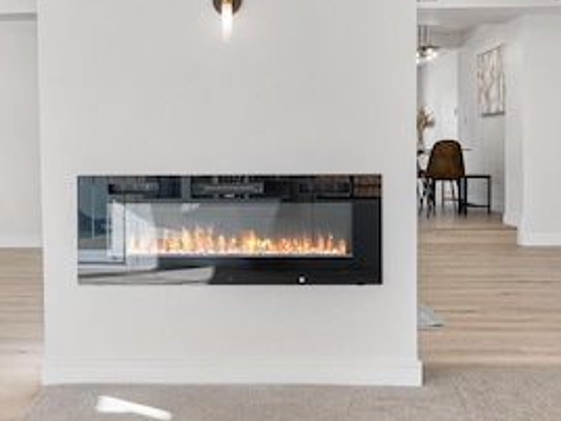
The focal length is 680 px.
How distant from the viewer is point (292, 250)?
2.91 m

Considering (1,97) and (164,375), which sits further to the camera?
(1,97)

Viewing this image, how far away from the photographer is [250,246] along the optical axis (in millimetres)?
2916

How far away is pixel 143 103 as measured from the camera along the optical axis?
9.26ft

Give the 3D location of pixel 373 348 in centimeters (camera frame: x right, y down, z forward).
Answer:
(38, 57, 296)

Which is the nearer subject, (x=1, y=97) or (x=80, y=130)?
(x=80, y=130)

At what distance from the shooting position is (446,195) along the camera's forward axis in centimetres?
1087

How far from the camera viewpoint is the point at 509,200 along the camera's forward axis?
763cm

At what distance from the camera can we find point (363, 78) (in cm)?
286

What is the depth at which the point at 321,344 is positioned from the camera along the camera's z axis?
9.70 feet

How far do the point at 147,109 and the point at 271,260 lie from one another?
826 millimetres

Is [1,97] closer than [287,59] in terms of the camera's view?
No

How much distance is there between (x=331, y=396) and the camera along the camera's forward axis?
2.80 m

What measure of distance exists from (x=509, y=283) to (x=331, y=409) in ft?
8.51

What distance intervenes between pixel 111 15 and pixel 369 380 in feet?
6.16

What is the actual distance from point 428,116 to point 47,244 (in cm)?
890

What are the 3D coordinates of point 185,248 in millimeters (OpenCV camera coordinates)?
(-413, 156, 2901)

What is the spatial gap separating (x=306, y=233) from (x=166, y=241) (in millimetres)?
600

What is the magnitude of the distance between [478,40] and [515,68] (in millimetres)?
1972

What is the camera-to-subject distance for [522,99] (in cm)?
658

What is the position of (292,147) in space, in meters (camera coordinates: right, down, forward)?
(0.04, -0.27, 2.89)
